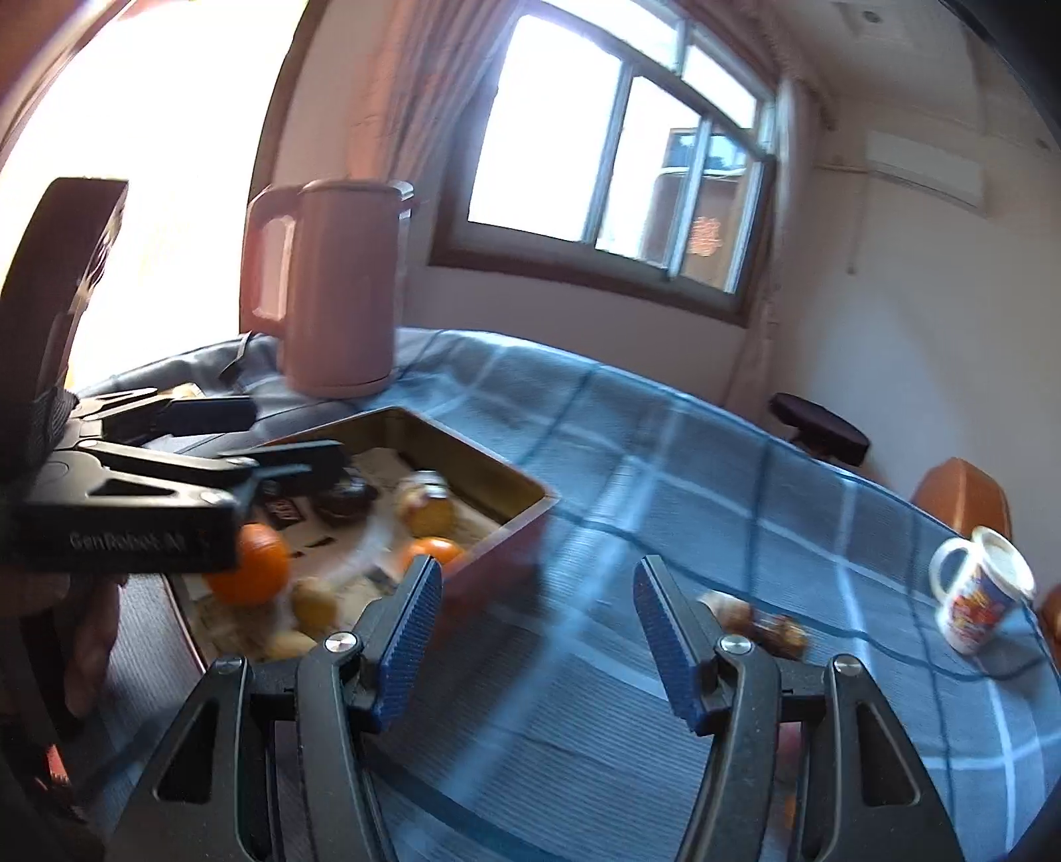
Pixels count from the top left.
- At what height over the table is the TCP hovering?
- 76 mm.
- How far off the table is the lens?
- 169 mm.
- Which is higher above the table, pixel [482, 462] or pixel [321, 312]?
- Pixel [321, 312].
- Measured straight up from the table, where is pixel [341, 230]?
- 166 mm.
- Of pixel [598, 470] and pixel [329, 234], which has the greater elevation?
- Pixel [329, 234].
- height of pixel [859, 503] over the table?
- 42 mm.
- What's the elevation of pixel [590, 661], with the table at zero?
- 0 mm.
